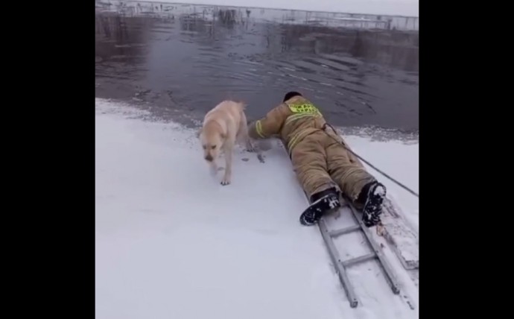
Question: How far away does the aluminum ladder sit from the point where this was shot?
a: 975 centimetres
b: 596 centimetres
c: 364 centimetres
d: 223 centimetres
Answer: c

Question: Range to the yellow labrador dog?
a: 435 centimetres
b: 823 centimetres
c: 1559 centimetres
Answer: a

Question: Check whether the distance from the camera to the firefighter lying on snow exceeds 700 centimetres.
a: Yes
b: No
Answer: b

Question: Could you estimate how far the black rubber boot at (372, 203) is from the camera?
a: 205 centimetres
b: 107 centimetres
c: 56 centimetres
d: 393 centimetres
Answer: d

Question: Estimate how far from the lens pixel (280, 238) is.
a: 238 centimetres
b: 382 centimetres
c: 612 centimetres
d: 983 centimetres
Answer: b

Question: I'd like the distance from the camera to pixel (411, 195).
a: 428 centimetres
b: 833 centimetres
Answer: a

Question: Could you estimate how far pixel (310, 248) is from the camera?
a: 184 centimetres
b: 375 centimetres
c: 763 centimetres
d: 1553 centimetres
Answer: b

